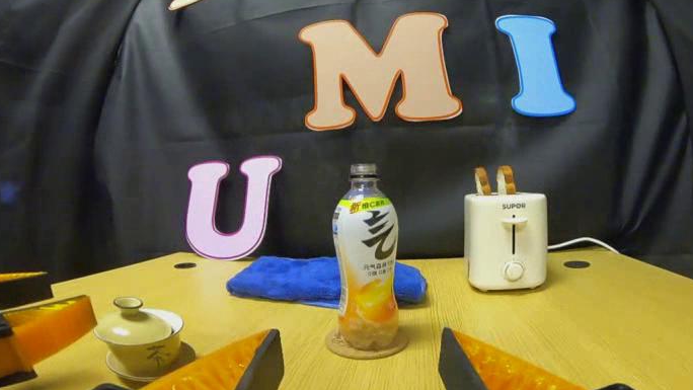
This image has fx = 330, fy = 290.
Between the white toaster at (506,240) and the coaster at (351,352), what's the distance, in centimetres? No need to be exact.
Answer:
33 cm.
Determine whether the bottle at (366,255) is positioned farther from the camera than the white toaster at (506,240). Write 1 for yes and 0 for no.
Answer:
0
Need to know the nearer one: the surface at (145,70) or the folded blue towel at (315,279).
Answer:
The folded blue towel at (315,279).
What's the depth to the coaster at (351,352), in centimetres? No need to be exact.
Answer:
31 cm.
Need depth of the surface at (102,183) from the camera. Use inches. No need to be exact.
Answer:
32 in.
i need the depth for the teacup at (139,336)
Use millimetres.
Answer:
214 mm.
